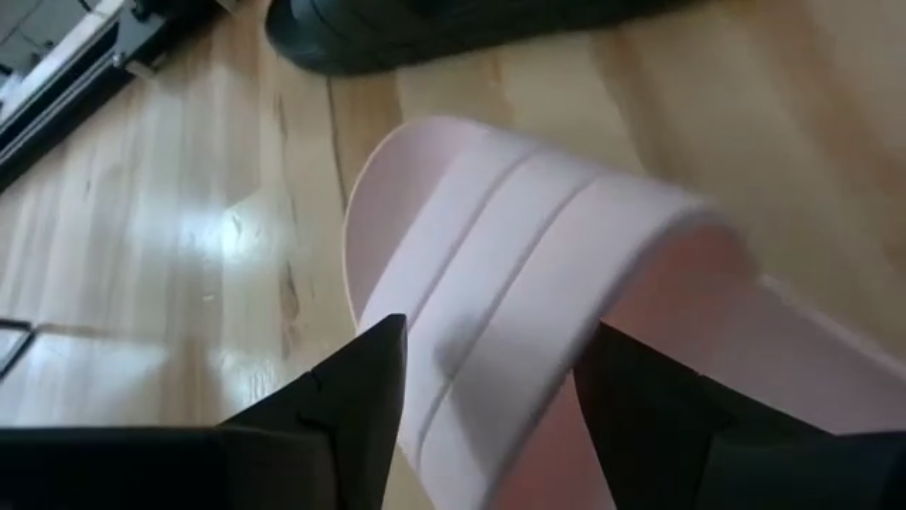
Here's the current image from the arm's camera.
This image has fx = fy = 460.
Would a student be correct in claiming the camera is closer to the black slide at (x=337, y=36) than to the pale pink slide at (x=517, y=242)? no
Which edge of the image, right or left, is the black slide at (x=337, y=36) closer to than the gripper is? left
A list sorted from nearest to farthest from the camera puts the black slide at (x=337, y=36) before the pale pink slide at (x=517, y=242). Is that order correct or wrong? wrong
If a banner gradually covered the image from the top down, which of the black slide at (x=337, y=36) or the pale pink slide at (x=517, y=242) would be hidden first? the black slide
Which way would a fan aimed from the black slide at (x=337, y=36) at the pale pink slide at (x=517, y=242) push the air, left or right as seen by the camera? right
